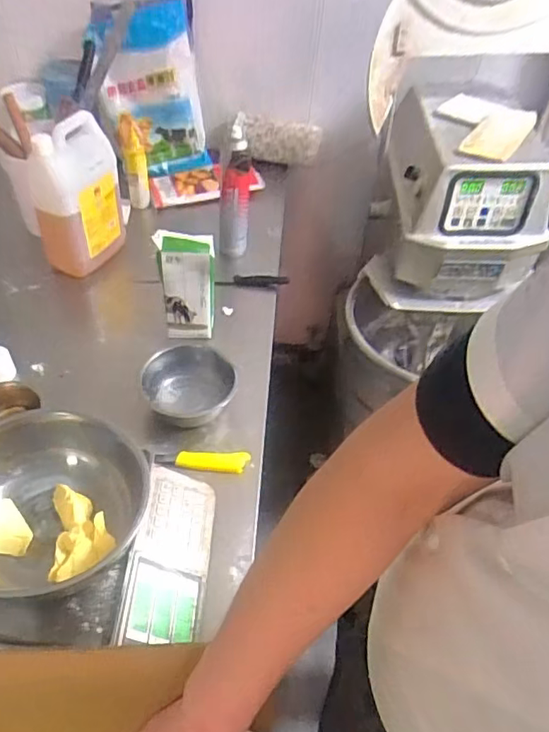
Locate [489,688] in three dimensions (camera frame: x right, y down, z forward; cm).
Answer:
(11.6, 17.8, 28.8)

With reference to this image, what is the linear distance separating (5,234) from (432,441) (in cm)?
195.0

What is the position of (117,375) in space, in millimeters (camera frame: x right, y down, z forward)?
(-350, 33, 1186)

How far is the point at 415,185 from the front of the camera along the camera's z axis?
143.7 cm

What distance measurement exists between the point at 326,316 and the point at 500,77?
1007 mm

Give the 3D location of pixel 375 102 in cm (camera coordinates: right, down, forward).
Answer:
(20.9, -57.7, 153.2)

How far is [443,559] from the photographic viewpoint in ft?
1.238

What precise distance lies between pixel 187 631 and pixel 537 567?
0.563m

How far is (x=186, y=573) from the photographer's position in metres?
0.751

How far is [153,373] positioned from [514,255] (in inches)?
32.21

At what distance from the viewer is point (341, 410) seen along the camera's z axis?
195.3cm

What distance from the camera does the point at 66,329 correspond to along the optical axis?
4.016 ft

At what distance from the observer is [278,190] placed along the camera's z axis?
1.820m

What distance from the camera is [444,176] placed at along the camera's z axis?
1.341 m

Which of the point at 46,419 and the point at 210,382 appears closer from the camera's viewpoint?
the point at 46,419

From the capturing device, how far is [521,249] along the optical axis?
135.9cm

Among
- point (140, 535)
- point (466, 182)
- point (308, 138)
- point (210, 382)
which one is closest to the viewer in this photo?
point (140, 535)

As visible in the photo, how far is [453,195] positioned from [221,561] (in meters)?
0.933

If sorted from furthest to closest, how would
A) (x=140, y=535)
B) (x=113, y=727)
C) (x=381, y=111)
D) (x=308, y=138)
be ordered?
(x=308, y=138)
(x=381, y=111)
(x=140, y=535)
(x=113, y=727)

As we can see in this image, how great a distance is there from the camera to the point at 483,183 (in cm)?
133.9

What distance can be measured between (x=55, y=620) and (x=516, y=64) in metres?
1.623

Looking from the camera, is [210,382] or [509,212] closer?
[210,382]

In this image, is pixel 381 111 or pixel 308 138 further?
pixel 308 138
